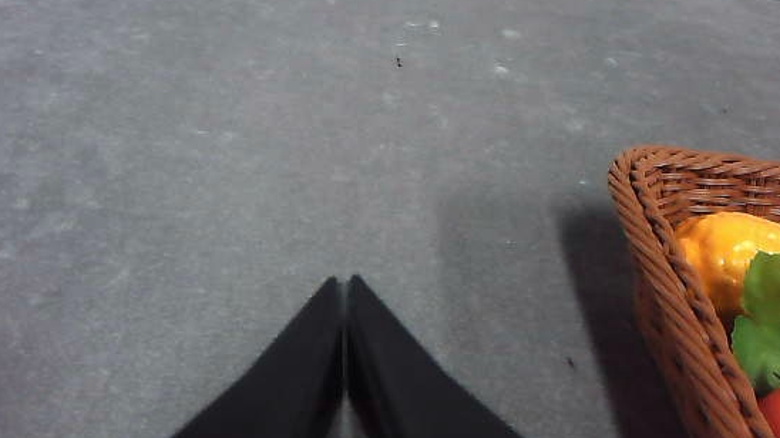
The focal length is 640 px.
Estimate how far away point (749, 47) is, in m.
0.60
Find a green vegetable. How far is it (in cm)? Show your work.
Position in the image: (759, 330)
Edge pixels: (760, 252), (760, 394)
Size in pixels = 394 - 252 = 142 px
Real size ≈ 4.8 cm
Distance = focal length × real size / size in pixels = 640 × 4.8 / 142 = 21.6 cm
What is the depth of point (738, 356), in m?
0.23
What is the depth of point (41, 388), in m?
0.23
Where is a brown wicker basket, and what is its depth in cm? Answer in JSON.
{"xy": [725, 428], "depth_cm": 17.8}
